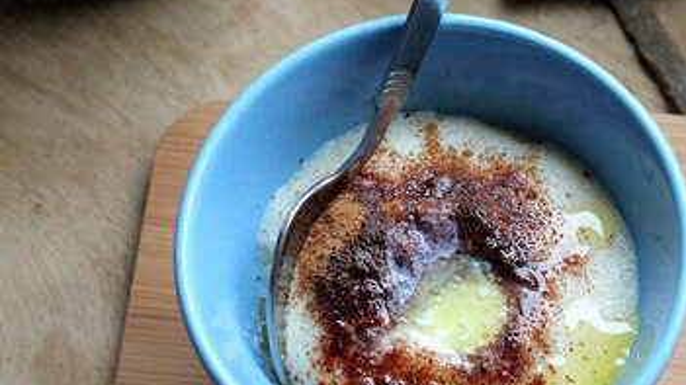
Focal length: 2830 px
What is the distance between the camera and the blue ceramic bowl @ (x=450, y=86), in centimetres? approx. 68.6 cm
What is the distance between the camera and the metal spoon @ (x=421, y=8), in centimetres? approx. 66.2 cm
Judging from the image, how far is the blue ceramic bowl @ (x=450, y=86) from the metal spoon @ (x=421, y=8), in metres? approx. 0.030 m
